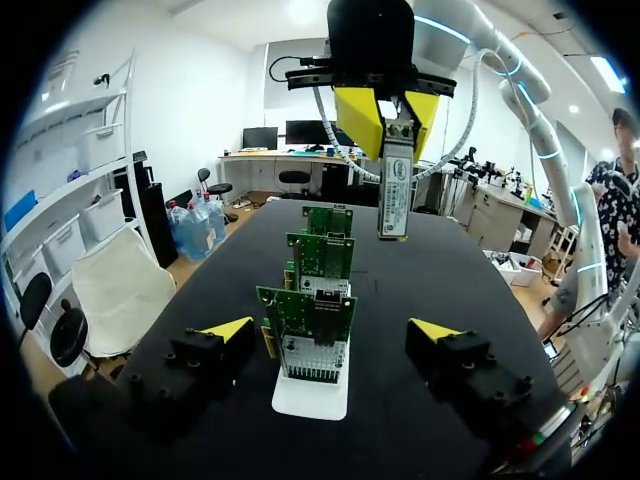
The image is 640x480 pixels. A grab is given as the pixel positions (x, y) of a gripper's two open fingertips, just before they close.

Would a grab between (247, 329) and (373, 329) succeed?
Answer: Yes

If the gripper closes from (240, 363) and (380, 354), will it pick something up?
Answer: No

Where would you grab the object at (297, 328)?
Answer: [[249, 311], [366, 325]]

